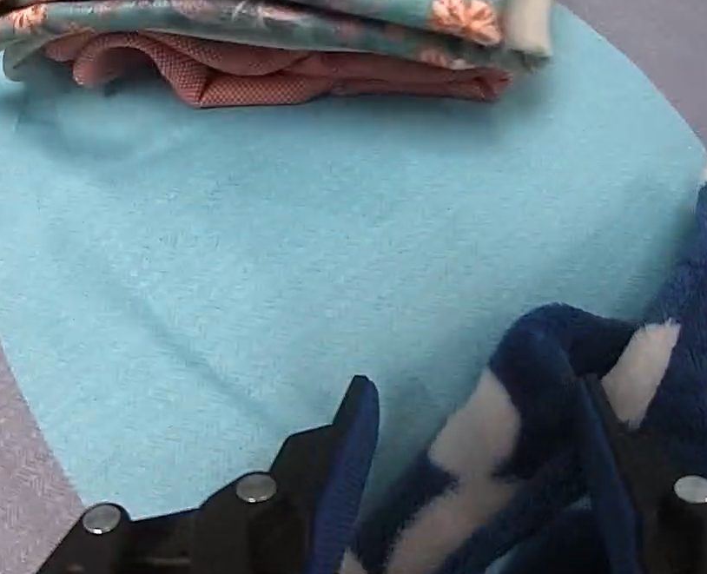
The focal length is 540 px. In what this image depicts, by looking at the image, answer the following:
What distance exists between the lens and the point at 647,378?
0.103 m

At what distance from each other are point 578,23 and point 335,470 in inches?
7.68

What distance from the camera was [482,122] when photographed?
0.562 ft

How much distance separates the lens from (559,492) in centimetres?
10.4

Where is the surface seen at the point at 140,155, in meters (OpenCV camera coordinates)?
(-0.074, -0.042, 0.167)

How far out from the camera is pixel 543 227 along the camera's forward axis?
0.531 ft

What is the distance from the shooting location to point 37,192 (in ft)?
0.535

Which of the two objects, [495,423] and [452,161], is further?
[452,161]

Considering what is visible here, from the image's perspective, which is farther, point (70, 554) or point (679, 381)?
point (679, 381)

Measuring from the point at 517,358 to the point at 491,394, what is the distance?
11mm

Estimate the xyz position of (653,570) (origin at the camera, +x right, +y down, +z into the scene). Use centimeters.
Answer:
(3.9, 4.1, 5.8)

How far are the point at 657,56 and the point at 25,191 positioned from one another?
10.25 inches

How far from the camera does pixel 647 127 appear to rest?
0.573ft

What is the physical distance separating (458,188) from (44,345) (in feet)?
0.464

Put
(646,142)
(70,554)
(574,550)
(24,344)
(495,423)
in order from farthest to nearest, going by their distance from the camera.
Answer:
(646,142) > (24,344) > (495,423) > (574,550) > (70,554)

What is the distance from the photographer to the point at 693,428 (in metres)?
0.097

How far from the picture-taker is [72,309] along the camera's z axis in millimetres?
150

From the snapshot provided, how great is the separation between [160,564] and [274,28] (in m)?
0.119

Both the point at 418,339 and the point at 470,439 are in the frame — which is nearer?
the point at 470,439

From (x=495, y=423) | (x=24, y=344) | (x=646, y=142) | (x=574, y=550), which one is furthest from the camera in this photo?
(x=646, y=142)

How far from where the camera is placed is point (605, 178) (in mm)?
168

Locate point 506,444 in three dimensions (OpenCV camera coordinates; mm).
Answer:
(35, 37, 118)

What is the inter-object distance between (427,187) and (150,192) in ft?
0.294
